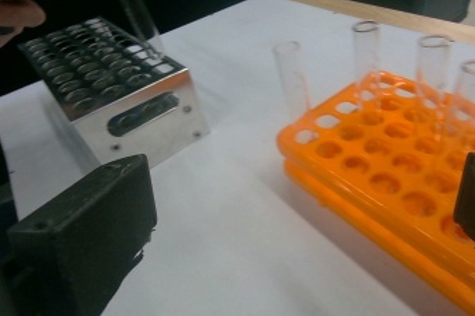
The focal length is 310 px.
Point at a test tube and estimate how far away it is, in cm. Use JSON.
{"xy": [287, 49], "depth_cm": 17.5}
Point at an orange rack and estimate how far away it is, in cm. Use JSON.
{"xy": [366, 161], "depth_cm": 19.4}
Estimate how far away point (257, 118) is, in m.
0.322
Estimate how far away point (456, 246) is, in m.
0.146
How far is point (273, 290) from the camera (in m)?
0.192
